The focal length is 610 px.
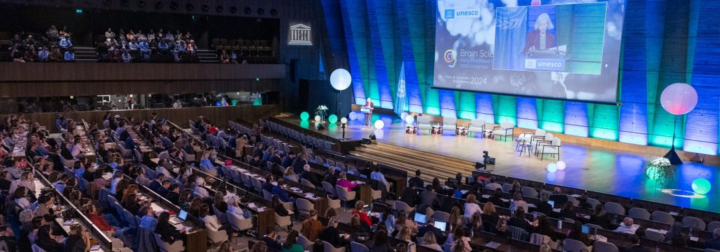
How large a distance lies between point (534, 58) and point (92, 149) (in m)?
14.2

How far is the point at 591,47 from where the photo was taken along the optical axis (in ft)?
61.7

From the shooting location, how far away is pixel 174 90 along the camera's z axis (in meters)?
26.1

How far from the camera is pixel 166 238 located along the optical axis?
31.0ft

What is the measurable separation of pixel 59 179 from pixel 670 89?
14147 mm

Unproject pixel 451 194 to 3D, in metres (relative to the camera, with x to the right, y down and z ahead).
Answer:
(1.88, 1.42, 12.51)

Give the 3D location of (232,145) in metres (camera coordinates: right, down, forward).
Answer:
(-3.88, 0.59, 18.43)

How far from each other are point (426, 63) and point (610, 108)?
26.4ft

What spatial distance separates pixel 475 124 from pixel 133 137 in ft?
39.3

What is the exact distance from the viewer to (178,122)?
86.9ft

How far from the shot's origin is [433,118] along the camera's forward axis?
25945mm

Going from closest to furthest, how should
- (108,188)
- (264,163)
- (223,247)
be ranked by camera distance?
(223,247), (108,188), (264,163)

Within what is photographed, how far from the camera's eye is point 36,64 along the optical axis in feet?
74.2

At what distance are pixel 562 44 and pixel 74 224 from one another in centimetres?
1574

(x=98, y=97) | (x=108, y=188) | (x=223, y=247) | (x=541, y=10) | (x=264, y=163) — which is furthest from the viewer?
(x=98, y=97)

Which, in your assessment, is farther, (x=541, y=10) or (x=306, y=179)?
(x=541, y=10)

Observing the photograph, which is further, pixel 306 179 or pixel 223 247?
pixel 306 179

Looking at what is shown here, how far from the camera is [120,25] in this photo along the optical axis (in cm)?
2819

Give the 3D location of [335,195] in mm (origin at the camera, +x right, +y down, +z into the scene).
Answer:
(-543, 1561, 13591)

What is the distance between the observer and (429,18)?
81.1 feet

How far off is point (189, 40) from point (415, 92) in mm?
10231

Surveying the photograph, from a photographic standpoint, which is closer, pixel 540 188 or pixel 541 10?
pixel 540 188

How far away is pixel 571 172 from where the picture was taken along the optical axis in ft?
52.8
